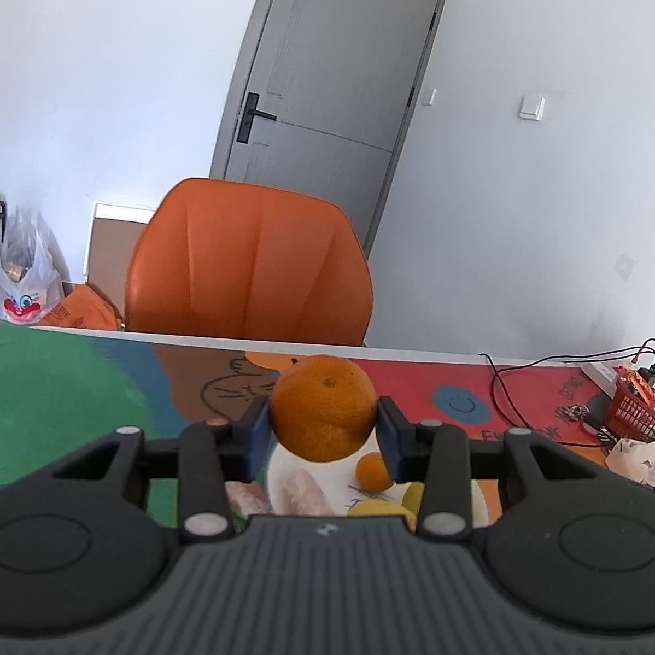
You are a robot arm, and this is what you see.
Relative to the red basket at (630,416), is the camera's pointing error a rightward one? No.
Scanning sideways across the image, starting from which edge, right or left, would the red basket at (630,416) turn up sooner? Right.
